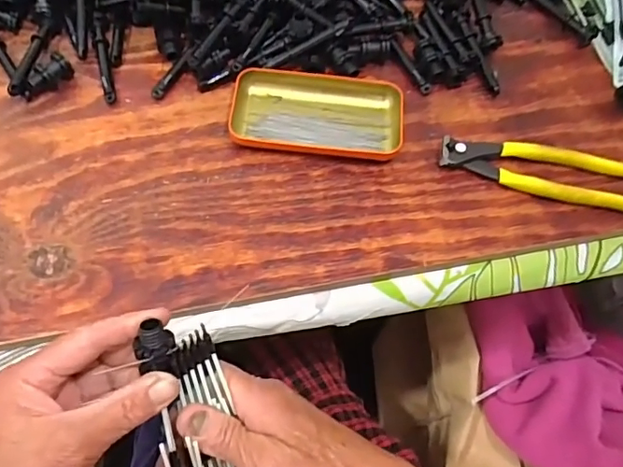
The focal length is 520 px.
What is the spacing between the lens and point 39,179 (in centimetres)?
41.4

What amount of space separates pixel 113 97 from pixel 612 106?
1.513ft

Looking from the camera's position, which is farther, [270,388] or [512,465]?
[512,465]

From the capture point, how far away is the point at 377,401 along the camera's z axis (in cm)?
96.1

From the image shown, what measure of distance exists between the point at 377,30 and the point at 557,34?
0.194 metres

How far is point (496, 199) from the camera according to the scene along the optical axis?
0.443m

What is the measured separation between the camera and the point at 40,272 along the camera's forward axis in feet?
1.242

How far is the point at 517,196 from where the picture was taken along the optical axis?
44.5 centimetres

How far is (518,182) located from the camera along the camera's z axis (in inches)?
17.47

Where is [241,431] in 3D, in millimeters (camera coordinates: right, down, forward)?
(-40, 114, 299)

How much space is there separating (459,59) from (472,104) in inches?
1.79

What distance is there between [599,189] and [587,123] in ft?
0.238

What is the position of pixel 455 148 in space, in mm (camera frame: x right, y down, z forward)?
(121, -72, 448)

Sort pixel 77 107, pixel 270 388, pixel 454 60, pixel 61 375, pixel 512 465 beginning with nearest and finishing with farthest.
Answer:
pixel 61 375, pixel 270 388, pixel 77 107, pixel 454 60, pixel 512 465

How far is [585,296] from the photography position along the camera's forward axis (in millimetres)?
1002

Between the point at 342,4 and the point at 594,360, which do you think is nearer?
the point at 342,4

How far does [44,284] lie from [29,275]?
0.014 meters

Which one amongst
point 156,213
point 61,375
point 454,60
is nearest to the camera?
point 61,375

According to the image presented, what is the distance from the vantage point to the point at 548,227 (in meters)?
0.436

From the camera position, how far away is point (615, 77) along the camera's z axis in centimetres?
52.1

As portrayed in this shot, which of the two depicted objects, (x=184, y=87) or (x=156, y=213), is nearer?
(x=156, y=213)

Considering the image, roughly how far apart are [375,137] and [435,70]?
0.300 ft

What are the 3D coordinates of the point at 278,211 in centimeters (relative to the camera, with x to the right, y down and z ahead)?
(-2.6, -1.8, 41.9)
